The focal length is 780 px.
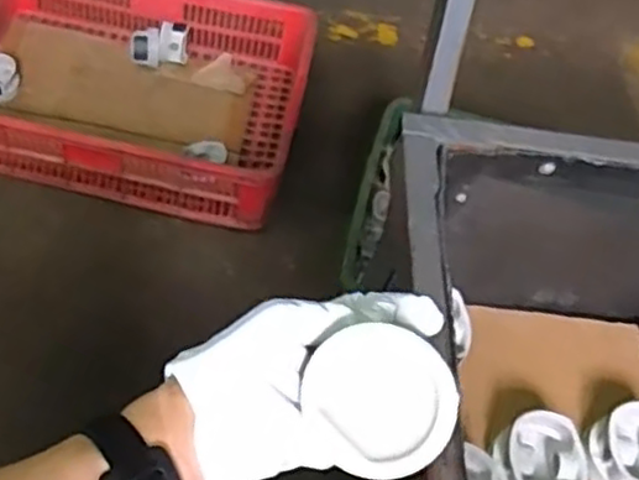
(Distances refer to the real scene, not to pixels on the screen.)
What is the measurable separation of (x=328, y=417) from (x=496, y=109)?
1.192m

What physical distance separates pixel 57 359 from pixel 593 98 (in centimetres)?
111.1

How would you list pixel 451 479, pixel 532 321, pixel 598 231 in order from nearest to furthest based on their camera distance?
1. pixel 451 479
2. pixel 598 231
3. pixel 532 321

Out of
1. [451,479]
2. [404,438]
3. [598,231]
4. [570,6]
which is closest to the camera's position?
[404,438]

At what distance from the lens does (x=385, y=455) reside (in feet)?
1.299

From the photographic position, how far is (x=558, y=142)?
2.097 feet

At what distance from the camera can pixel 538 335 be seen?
0.815 meters

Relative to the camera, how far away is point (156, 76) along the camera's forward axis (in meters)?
1.430

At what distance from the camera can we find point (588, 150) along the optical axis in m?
0.637

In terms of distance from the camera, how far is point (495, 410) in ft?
2.506

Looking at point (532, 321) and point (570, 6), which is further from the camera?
point (570, 6)

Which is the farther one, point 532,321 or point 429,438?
point 532,321

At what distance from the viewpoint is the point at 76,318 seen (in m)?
1.218

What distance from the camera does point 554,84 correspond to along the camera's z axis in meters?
1.530

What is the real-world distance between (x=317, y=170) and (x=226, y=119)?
0.195 metres

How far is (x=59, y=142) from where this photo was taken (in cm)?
121.4

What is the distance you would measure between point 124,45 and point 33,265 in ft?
1.618

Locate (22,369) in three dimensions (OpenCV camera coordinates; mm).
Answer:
(-464, 203, 1173)

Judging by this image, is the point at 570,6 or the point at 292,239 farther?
the point at 570,6

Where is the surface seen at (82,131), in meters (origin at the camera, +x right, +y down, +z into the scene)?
(-0.399, -0.181, 1.260)

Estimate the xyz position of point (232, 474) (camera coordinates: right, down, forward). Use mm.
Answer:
(-46, 121, 405)

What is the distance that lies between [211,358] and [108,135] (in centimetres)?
96.5

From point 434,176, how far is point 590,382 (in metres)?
0.317
